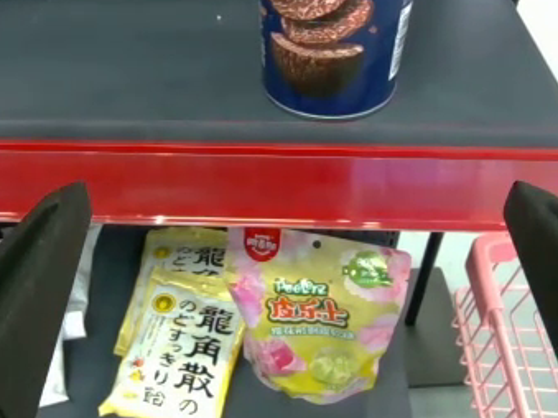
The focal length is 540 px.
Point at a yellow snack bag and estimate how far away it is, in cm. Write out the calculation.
Position in the image: (180, 359)
Opposite edges: (135, 340), (234, 364)
Apparent size = sqrt((234 - 135)^2 + (364 - 340)^2) = 102 px
Actual size ≈ 12.0 cm
Depth = focal length * actual size / apparent size = 540 * 12.0 / 102 = 63.5 cm
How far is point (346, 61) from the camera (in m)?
0.236
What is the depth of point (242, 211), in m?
0.267
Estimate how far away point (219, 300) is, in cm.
66.5
